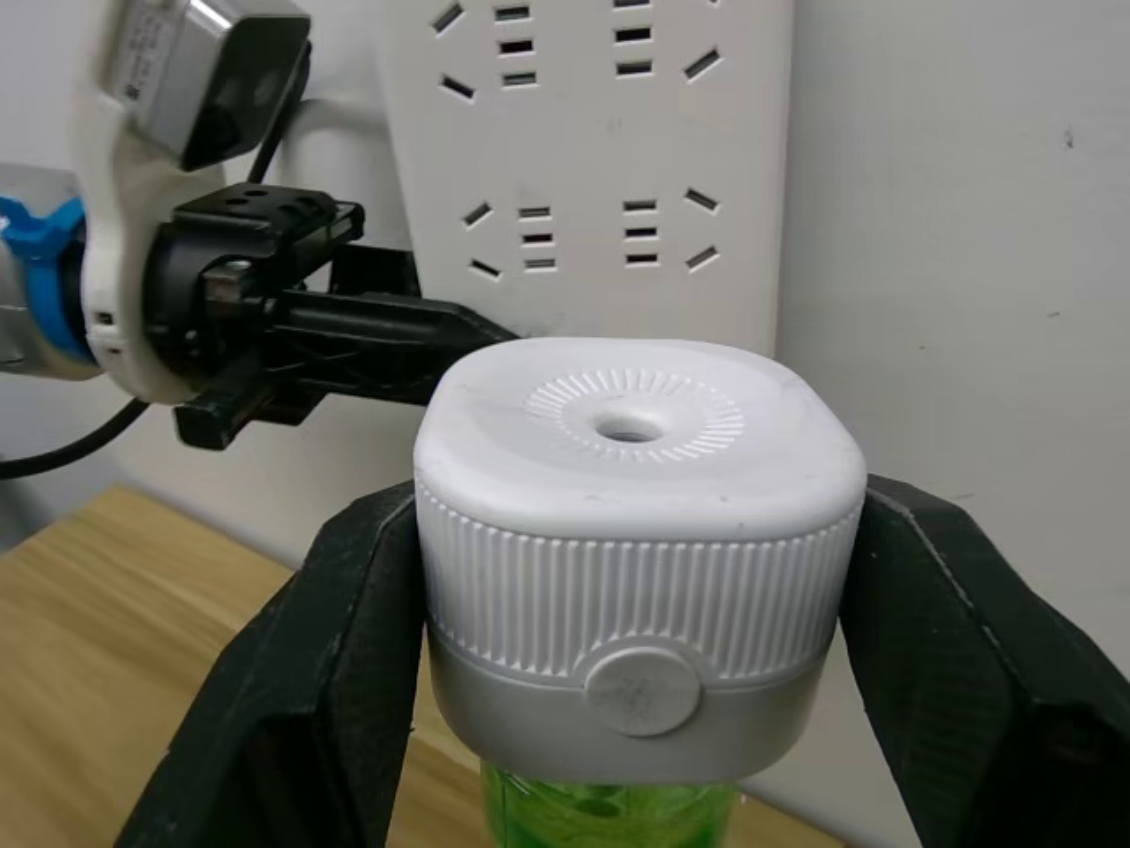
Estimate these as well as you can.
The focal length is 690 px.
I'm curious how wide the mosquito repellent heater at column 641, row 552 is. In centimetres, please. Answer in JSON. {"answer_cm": 5.0}
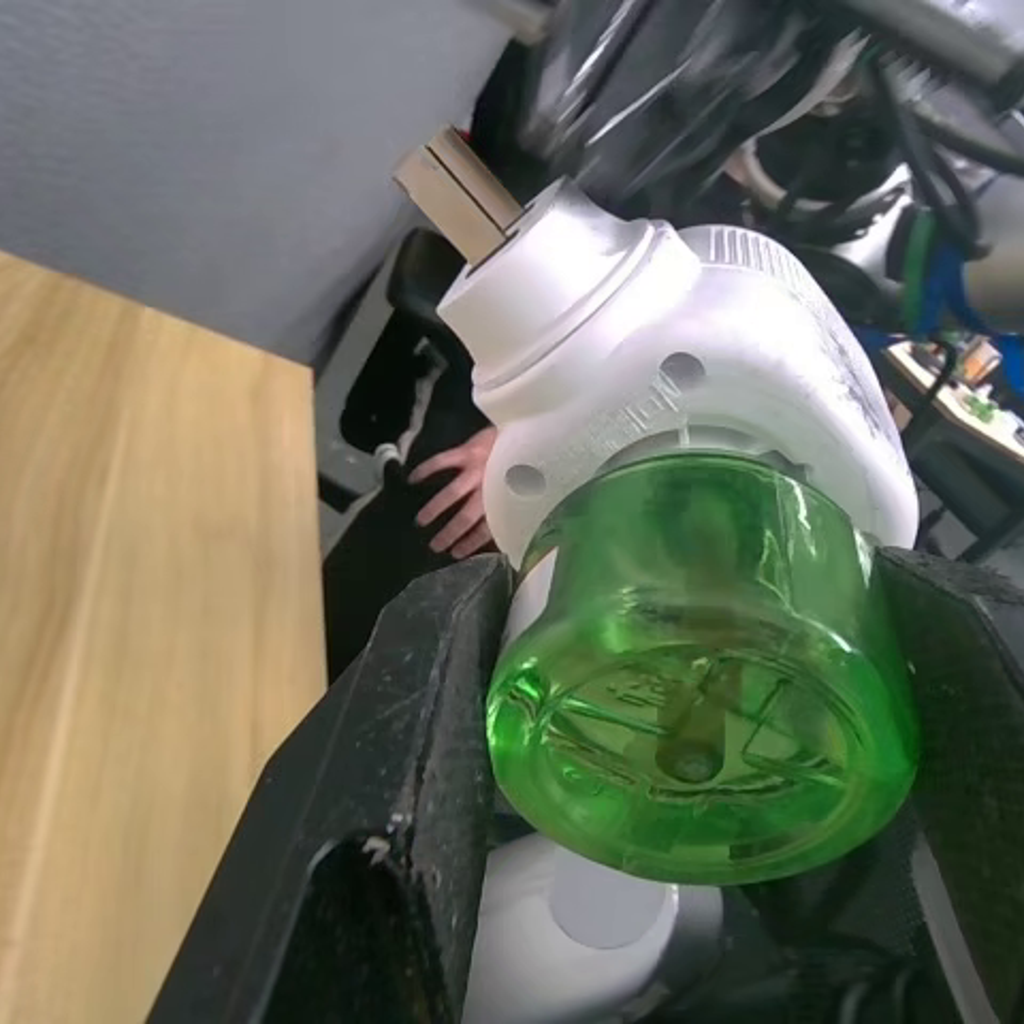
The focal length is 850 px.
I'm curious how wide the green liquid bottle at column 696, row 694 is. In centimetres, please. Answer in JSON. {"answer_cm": 4.0}
